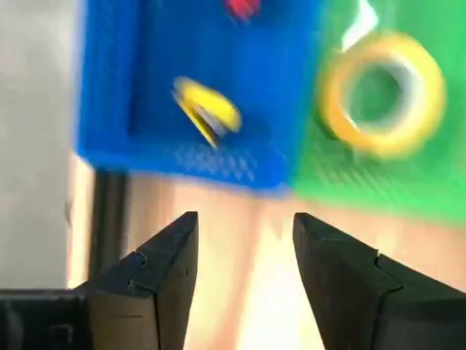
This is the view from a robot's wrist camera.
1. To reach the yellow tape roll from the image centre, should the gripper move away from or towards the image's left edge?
Away from.
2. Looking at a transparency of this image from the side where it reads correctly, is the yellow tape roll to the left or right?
Right.
